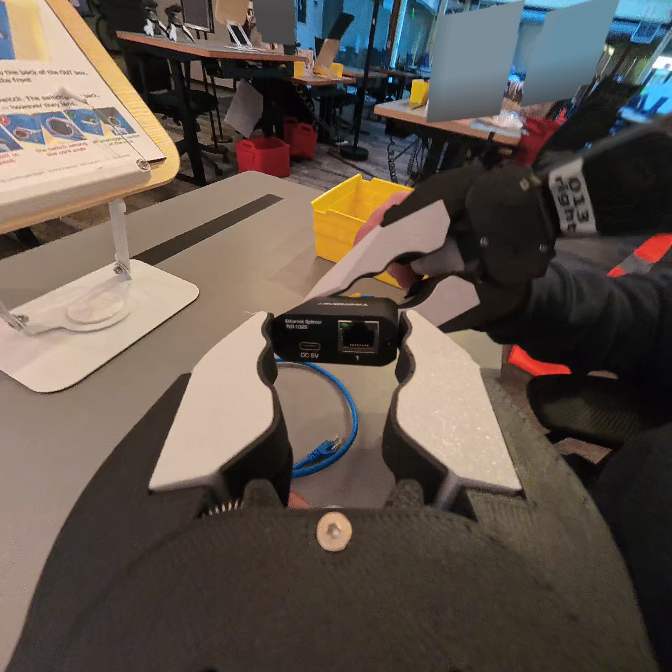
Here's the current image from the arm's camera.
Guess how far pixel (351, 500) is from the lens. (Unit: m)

0.27 metres

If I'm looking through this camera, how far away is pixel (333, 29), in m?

2.74 metres

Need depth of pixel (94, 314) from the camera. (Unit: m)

0.37 metres

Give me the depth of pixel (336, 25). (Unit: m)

2.74 metres

